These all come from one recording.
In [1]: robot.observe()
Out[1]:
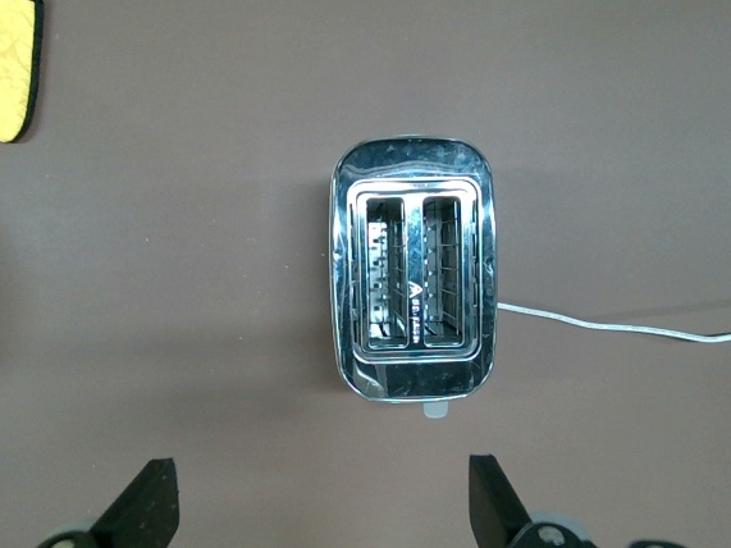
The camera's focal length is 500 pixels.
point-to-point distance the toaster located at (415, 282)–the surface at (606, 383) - 356 mm
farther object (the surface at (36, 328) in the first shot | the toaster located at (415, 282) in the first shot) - The surface at (36, 328) in the first shot
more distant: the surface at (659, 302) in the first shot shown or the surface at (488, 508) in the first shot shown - The surface at (659, 302) in the first shot shown
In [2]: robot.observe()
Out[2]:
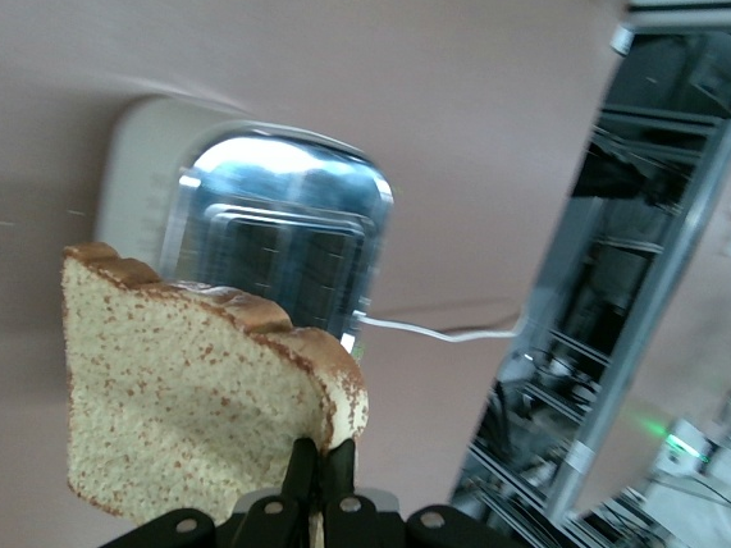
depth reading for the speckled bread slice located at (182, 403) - 174 mm
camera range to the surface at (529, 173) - 716 mm
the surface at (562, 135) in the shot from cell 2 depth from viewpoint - 729 mm
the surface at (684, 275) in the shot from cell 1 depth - 649 mm
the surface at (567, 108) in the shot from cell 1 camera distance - 635 mm
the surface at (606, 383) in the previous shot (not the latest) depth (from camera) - 652 mm
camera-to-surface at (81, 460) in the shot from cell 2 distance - 202 mm
